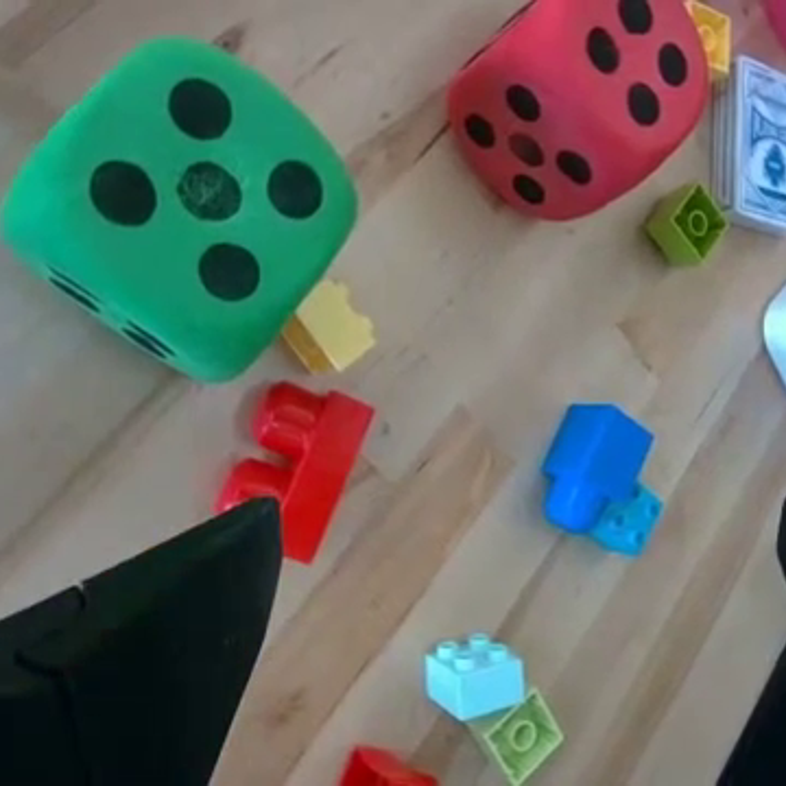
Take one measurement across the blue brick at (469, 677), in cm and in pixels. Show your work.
Actual size ≈ 4.4 cm
Opposite edges: (426, 689), (521, 664)
Size in pixels = √((521 - 426)² + (689 - 664)²) = 98 px
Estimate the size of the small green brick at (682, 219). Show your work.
Actual size ≈ 3.8 cm
Opposite edges: (666, 196), (706, 254)
Size in pixels = √((706 - 666)² + (254 - 196)²) = 70 px
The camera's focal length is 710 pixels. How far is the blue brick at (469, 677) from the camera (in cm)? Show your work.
Distance = focal length × actual size / size in pixels = 710 × 4.4 / 98 = 31.9 cm
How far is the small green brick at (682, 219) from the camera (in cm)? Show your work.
Distance = focal length × actual size / size in pixels = 710 × 3.8 / 70 = 38.5 cm
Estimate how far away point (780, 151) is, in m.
0.413
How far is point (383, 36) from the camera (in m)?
0.309
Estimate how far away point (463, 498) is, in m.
0.328
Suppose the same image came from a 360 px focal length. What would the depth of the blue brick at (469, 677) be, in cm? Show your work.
Distance = focal length × actual size / size in pixels = 360 × 4.4 / 98 = 16.2 cm
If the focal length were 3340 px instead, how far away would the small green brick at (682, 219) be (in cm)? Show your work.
Distance = focal length × actual size / size in pixels = 3340 × 3.8 / 70 = 181.3 cm
